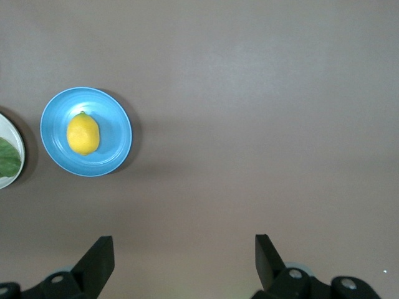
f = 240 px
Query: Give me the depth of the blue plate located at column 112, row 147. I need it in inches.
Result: 21.5
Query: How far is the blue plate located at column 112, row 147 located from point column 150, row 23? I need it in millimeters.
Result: 280
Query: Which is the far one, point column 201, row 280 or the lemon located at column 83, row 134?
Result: point column 201, row 280
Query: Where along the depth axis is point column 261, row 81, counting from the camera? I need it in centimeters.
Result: 52.7
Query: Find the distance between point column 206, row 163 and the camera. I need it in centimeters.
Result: 56.8
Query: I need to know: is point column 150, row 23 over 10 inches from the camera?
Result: Yes.
